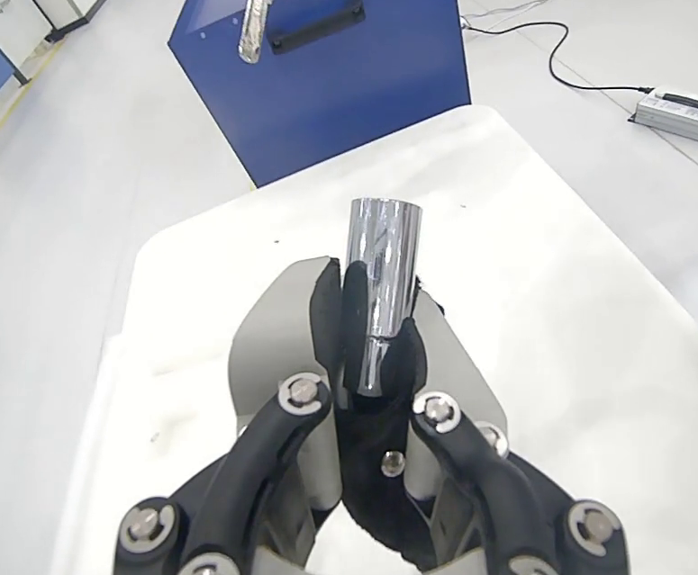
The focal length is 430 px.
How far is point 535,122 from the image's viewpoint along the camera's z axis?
61.61 inches

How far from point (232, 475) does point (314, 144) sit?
719mm

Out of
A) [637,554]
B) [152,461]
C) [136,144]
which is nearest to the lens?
[637,554]

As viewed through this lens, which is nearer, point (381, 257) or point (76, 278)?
point (381, 257)

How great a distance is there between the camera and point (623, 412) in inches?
12.56

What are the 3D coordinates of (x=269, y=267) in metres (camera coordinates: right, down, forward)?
(-0.104, -0.026, 0.576)

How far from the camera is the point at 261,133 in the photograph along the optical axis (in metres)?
0.719

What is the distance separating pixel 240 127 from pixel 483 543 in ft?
2.409

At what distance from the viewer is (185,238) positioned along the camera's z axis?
689mm

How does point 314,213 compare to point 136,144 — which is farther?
point 136,144

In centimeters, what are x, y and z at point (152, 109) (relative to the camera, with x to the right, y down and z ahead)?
(-123.5, -112.2, 278.1)

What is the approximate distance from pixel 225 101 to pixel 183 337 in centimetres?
38.6

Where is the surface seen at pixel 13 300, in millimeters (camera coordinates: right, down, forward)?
(-1479, 59, 1926)

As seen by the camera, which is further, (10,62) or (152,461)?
(10,62)

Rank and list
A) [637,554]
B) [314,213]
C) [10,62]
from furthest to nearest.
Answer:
[10,62], [314,213], [637,554]

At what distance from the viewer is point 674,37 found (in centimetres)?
159.1

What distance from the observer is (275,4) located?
0.596m

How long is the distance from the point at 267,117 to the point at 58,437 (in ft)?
4.086

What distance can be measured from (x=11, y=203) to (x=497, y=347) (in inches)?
123.83

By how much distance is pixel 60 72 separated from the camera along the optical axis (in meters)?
4.239

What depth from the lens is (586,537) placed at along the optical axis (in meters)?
0.067

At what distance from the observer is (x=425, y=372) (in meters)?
0.098

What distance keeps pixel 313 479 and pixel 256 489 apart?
1.9 centimetres
